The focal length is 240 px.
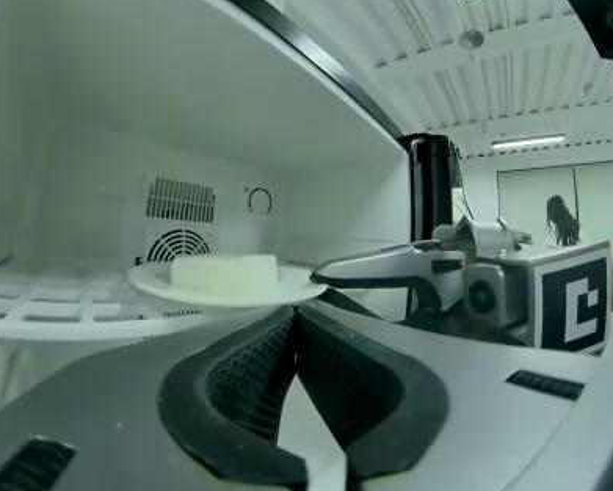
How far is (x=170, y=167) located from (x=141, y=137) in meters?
0.047

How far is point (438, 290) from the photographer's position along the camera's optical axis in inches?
5.97

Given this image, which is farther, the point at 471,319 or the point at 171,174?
the point at 171,174

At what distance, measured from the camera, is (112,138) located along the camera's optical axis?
18.4 cm

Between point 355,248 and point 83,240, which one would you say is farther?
point 355,248

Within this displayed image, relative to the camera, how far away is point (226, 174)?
0.302 metres

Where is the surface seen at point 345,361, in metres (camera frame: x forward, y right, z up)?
(0.083, 0.014, -0.042)

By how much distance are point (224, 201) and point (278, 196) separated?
10.1 centimetres

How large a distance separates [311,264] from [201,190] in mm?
196

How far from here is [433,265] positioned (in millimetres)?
152

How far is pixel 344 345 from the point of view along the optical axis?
0.083 meters

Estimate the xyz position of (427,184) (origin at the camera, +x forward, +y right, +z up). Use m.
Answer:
(0.274, 0.154, 0.073)

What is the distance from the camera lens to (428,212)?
0.920 ft

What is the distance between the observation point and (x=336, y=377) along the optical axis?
0.296 ft

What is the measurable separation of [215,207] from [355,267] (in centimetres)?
21.5

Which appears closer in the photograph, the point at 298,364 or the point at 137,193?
the point at 298,364

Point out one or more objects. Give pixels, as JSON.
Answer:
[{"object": "wire shelf", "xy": [13, 312]}, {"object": "fridge", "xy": [76, 109]}, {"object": "pale block", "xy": [226, 272]}]

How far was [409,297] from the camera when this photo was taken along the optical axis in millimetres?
293
